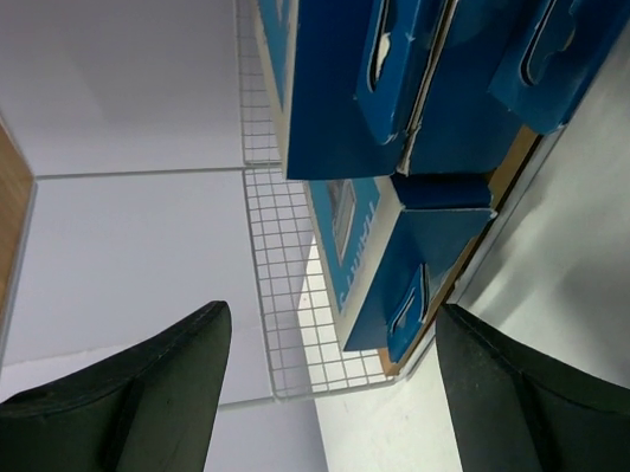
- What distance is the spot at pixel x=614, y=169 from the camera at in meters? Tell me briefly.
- Looks like 0.119 m.
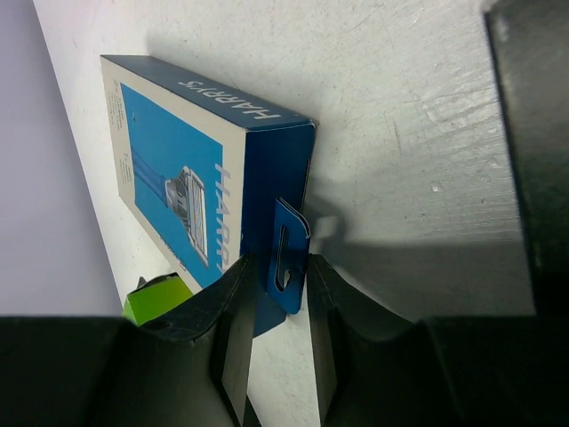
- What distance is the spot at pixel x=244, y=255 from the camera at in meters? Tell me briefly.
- Looks like 0.142 m.
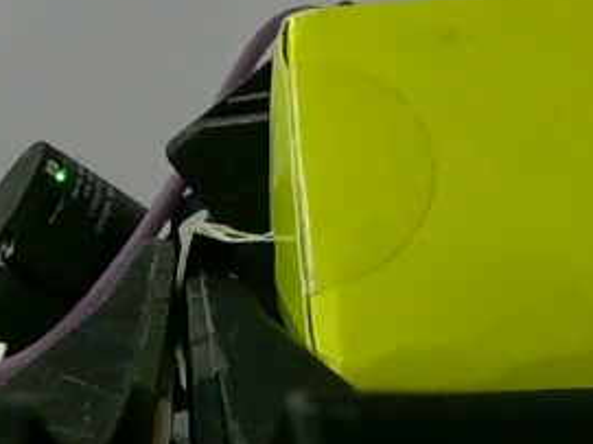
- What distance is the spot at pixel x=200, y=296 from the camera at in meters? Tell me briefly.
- Looks like 0.113 m.
